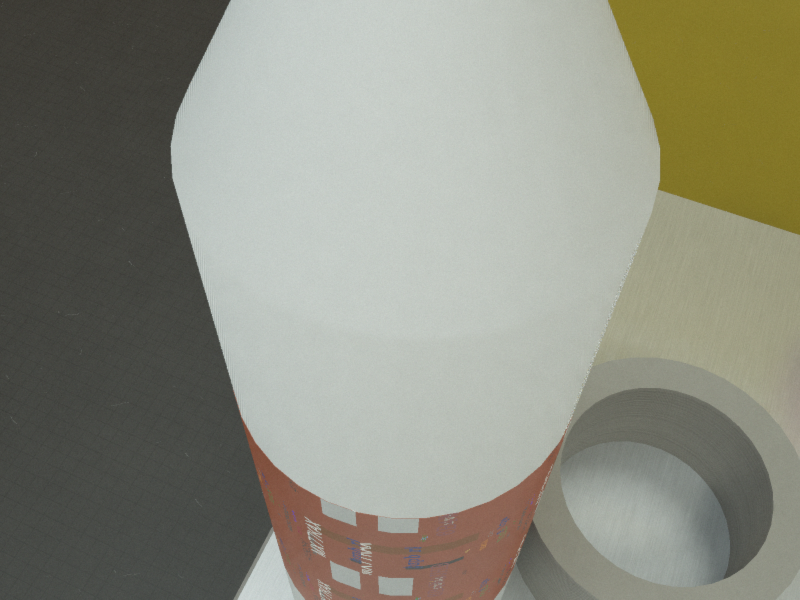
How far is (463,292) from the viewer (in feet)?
0.443

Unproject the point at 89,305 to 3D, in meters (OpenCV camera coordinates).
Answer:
(-0.405, 0.007, 1.168)

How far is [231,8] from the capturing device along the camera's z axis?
5.51 inches

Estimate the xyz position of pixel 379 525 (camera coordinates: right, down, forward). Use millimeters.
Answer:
(-5, 52, 207)

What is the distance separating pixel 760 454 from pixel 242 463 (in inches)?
31.39

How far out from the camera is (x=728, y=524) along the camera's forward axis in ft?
1.189

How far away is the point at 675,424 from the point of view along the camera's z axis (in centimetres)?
36.2

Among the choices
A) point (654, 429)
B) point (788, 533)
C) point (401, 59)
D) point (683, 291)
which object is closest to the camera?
point (401, 59)

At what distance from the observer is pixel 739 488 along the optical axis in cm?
34.9

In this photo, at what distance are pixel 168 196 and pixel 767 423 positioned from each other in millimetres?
1065

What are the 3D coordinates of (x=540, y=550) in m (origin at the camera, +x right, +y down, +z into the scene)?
(0.050, 0.088, 0.316)

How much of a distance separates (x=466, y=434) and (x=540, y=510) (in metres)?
0.159

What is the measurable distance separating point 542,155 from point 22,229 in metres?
1.235

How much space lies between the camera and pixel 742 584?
302 millimetres

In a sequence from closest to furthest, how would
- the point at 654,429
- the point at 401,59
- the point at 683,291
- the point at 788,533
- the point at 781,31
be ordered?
1. the point at 401,59
2. the point at 788,533
3. the point at 654,429
4. the point at 683,291
5. the point at 781,31

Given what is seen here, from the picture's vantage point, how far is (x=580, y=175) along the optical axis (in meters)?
0.135

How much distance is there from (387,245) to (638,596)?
0.215 m

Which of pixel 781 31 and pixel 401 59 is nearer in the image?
pixel 401 59

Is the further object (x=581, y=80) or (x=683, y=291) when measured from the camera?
(x=683, y=291)

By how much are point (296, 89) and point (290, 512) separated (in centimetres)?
13.5

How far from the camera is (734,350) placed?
410mm

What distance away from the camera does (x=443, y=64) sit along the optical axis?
11.8 centimetres
